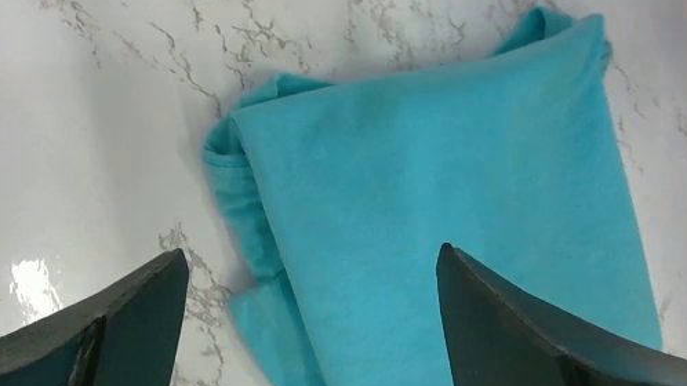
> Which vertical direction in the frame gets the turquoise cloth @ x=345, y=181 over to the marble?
up
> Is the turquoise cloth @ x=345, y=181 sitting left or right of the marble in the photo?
right
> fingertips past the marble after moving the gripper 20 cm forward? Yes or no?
yes
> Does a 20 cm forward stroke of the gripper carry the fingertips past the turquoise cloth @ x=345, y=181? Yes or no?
yes
